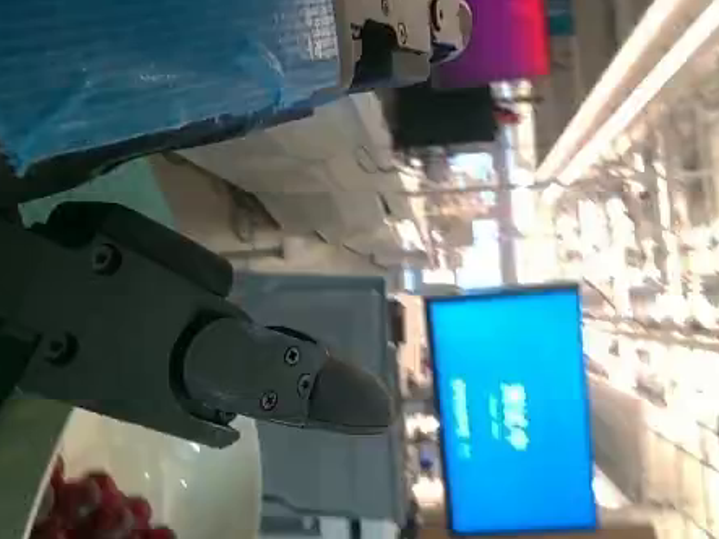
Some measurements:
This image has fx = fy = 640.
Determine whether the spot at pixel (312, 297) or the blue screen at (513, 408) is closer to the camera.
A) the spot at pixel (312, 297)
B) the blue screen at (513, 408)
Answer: A) the spot at pixel (312, 297)
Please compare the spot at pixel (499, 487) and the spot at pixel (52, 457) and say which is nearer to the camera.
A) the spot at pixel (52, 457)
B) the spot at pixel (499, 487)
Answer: A) the spot at pixel (52, 457)
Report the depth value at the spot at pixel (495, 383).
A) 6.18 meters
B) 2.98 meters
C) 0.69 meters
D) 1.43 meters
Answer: D) 1.43 meters
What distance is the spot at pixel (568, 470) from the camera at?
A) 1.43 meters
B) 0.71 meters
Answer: A) 1.43 meters
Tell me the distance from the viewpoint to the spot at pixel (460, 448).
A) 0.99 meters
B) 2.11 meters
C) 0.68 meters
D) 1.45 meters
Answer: D) 1.45 meters
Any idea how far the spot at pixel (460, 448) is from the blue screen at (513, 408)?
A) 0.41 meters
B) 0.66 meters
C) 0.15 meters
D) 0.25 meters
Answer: C) 0.15 meters
